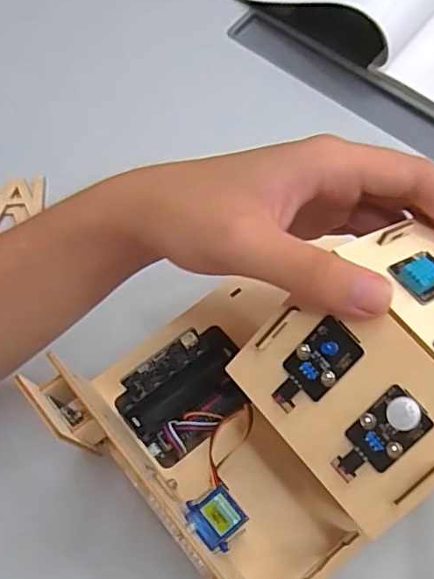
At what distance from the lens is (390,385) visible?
0.20 meters

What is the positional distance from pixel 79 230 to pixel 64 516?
196 millimetres

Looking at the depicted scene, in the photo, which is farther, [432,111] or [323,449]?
[432,111]

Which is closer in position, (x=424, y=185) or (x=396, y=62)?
(x=424, y=185)

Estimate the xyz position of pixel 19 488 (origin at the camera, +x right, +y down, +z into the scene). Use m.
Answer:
(-0.130, 0.136, 0.367)

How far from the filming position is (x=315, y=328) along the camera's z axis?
0.22 meters

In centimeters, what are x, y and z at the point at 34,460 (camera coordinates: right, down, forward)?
(-12.2, 11.9, 37.4)

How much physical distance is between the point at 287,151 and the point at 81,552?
27.8cm

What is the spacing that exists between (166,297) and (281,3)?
279 mm

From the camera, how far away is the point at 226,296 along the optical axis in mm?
347

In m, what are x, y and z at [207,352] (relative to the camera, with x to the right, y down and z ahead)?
(-0.005, 0.042, 0.340)

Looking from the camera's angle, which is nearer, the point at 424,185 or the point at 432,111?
the point at 424,185

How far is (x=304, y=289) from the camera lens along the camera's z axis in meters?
0.21

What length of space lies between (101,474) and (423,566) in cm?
22.2

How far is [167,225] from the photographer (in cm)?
24.5

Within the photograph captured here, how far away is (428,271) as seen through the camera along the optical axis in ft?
0.72

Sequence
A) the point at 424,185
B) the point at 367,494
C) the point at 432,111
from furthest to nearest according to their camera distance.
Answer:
the point at 432,111 → the point at 424,185 → the point at 367,494

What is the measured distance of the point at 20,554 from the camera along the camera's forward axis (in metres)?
0.34

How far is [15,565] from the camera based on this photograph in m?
0.34

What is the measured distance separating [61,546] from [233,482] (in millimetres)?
134

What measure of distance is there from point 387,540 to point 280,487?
95 mm

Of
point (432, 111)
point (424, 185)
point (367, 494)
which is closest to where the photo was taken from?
point (367, 494)

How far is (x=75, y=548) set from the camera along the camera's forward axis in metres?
0.34
